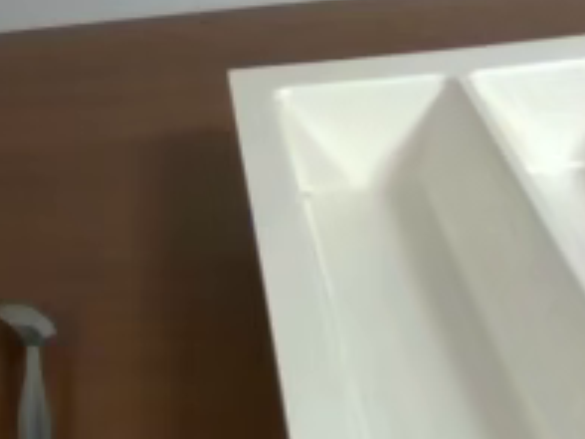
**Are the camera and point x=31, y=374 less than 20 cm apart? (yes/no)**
No

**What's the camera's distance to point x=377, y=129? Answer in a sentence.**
The camera is separated from point x=377, y=129 by 42.5 cm.

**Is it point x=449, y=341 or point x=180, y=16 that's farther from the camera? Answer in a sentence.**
Out of point x=449, y=341 and point x=180, y=16, the one further from the camera is point x=180, y=16.

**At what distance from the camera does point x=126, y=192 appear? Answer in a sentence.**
Point x=126, y=192 lies at roughly 44.0 cm from the camera.

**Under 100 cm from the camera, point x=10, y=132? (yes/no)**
Yes

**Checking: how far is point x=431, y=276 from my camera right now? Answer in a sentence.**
Judging by eye, point x=431, y=276 is 39.2 cm from the camera.

